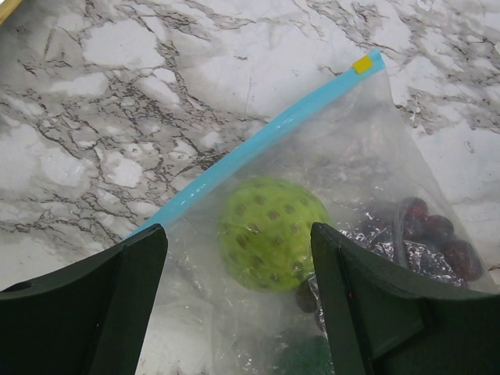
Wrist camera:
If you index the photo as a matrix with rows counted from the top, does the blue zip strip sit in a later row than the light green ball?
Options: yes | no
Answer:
no
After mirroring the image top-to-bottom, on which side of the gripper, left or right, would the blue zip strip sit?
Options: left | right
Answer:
right
